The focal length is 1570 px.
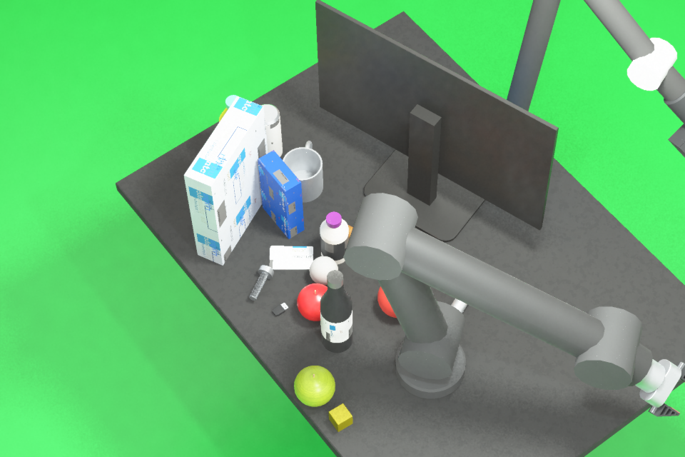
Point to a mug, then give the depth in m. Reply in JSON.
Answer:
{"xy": [307, 170], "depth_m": 3.240}

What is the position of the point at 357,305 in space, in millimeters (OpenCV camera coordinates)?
(29, 150, 3069)

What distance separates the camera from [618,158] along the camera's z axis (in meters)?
4.107

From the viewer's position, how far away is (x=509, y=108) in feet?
9.231

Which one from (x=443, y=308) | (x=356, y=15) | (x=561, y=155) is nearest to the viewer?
(x=443, y=308)

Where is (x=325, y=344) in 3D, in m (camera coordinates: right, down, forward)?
(-0.033, 0.222, 3.007)

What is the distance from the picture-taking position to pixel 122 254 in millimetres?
3969

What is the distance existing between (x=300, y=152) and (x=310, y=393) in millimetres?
542

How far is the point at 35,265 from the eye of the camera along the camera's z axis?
155.73 inches

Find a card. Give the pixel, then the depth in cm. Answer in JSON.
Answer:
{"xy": [291, 257], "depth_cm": 313.0}

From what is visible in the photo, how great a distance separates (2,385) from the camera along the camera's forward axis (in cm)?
377.3

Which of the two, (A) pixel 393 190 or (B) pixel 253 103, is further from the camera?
(A) pixel 393 190

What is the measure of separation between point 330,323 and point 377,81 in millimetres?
475

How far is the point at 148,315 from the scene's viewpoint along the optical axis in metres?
3.871

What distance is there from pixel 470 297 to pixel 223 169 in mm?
555

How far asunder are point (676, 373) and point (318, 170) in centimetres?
85.9

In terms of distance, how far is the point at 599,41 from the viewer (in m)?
4.322

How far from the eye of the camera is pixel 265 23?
4.376m
